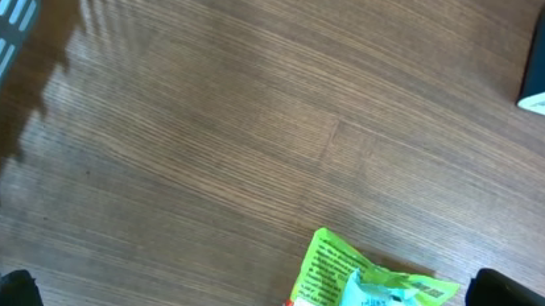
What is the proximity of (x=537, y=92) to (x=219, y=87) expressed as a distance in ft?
0.882

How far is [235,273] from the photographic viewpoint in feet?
1.133

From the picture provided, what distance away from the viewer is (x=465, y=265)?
1.293ft

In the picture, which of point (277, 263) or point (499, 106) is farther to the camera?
point (499, 106)

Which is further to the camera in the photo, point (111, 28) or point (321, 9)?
point (321, 9)

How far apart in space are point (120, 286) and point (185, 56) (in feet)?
0.603

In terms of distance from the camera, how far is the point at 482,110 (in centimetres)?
38.9

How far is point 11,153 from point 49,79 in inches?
2.38

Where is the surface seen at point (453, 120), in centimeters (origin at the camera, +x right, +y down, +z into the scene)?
(15.9, -2.9, 38.3)

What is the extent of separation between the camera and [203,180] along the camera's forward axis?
0.335 m

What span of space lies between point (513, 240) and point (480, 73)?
0.158m

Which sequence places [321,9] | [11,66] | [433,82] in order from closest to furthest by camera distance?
[11,66] < [321,9] < [433,82]

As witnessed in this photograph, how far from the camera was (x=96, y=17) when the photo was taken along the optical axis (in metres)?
0.310

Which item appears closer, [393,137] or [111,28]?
[111,28]

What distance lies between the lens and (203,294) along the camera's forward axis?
34.1cm

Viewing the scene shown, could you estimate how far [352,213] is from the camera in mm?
366

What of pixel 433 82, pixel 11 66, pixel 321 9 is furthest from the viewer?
pixel 433 82

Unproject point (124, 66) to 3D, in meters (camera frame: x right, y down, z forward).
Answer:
(-0.111, -0.065, 0.317)

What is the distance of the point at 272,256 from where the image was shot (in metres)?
0.352

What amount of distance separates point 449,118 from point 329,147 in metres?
0.114

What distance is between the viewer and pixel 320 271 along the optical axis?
13.29 inches

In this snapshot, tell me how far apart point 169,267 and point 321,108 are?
175mm

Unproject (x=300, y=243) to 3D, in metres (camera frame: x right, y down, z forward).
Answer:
(0.022, 0.074, 0.357)
